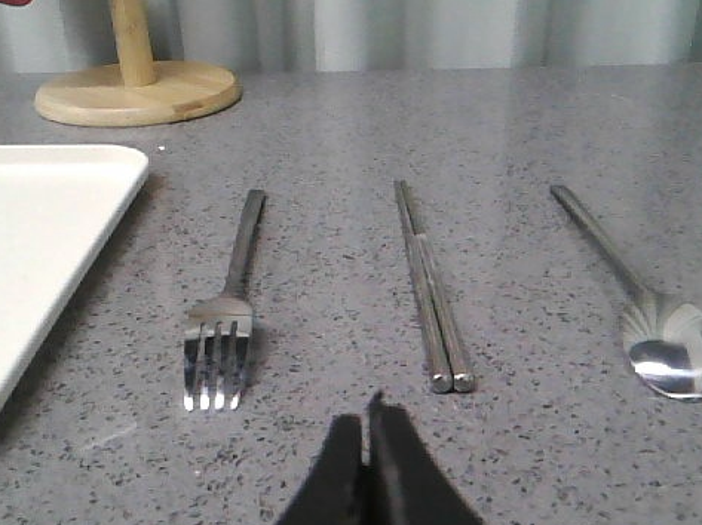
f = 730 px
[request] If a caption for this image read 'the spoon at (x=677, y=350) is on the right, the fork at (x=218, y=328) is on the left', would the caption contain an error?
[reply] no
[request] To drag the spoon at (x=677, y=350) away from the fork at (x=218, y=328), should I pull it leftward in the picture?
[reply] no
